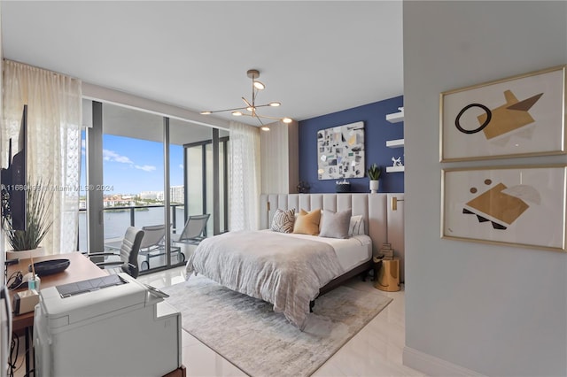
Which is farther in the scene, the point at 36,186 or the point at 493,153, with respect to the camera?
the point at 36,186

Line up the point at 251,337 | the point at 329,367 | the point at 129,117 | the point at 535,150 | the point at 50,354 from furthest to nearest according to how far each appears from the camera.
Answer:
the point at 129,117 → the point at 251,337 → the point at 329,367 → the point at 535,150 → the point at 50,354

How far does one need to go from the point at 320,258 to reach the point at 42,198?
287 cm

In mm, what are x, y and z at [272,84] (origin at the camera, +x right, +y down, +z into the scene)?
(-139, -1310, 3352)

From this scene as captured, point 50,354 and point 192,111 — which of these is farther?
point 192,111

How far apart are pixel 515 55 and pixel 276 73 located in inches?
84.5

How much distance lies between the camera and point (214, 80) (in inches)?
125

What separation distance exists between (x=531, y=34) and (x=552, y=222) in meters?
1.01

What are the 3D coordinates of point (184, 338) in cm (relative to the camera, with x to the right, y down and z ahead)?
(-84, 127, 226)

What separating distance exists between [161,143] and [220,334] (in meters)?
3.08

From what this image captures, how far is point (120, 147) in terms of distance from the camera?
12.5 feet

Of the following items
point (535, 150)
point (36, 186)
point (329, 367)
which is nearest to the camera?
point (535, 150)

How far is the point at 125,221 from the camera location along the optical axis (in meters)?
3.91

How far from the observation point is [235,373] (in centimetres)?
185

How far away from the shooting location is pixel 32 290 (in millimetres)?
1231

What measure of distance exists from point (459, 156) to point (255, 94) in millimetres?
2700

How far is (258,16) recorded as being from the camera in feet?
6.80

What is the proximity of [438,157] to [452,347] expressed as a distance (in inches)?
47.8

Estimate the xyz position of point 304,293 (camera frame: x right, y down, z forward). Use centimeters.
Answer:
(19, 94, 239)

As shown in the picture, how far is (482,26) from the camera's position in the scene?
1.56m

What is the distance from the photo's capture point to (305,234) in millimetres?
3869

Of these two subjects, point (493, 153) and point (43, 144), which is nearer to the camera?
point (493, 153)

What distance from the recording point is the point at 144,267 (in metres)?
4.12
